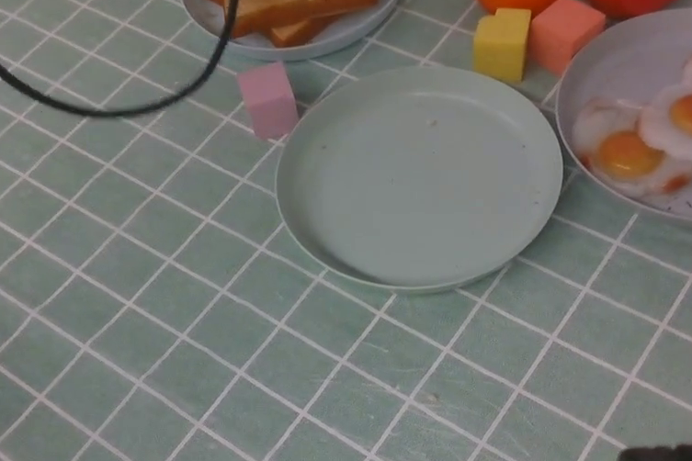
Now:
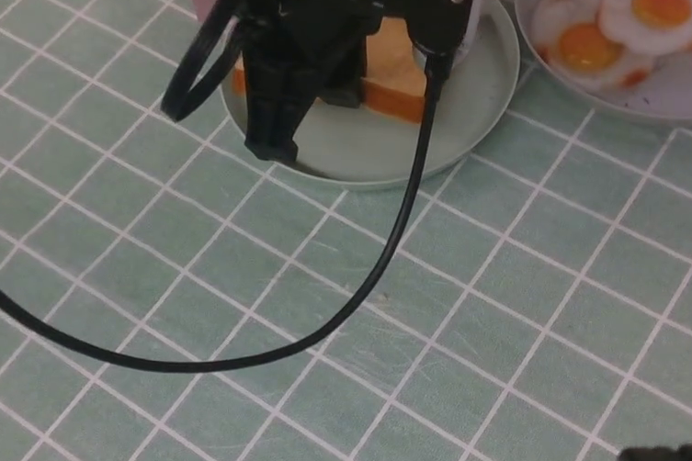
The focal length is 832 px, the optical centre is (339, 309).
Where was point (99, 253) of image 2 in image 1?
[160, 355]
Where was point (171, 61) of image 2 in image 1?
[230, 173]
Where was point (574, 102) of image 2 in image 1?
[617, 207]
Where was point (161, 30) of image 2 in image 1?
[220, 144]
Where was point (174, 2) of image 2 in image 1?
[233, 118]
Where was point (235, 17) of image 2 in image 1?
moved
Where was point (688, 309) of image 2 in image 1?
out of view
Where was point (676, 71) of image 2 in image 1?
out of view
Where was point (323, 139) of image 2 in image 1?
[374, 244]
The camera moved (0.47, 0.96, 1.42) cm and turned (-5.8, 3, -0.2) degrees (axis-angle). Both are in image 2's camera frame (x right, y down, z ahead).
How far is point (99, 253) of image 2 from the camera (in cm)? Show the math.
Same point in image 1: (160, 355)
Lens distortion: small
Without the rotation = (160, 355) rotated by (5.8, -3, 0.2) degrees = (114, 270)
Disparity in y = 270 - 253 = 17 px
Pixels from centre = 270 - 309 = -39 px
Depth = (focal length × move down - pixels from centre × move ahead) / disparity = (832 × 0.96 - (-39) × 1.42) / 17 = (798.72 - (-55.38)) / 17 = 854.1 / 17 = 50.2 cm
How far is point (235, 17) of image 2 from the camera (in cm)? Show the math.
Same point in image 1: it moved, so can't triangulate
Estimated depth ≈ 38.5 cm
